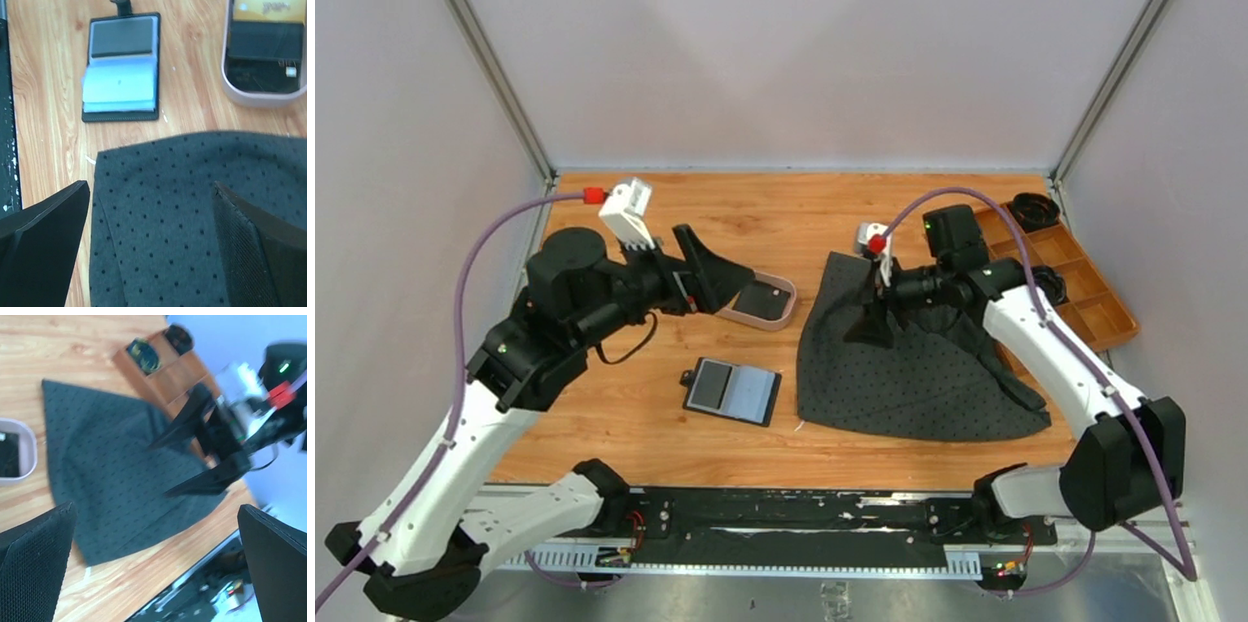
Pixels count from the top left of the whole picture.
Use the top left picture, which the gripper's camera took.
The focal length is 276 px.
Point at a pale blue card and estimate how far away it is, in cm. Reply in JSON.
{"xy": [118, 86], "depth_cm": 35.8}
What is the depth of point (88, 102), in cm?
36.5
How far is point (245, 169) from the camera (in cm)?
31.0
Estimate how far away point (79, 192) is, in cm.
13.3
